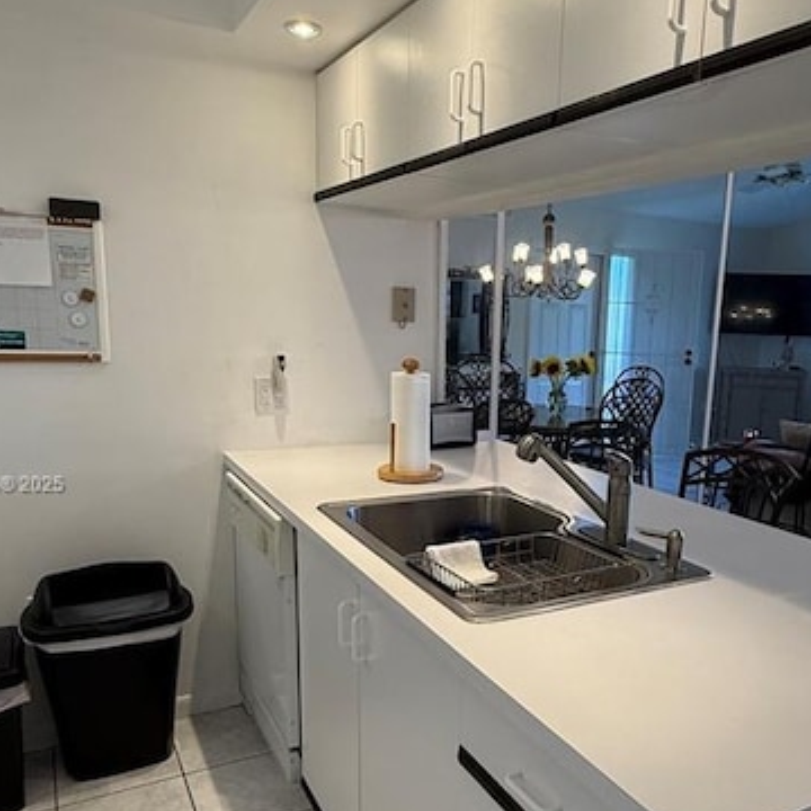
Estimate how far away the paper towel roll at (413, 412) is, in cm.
231.2
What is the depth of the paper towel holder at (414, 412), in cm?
234.0
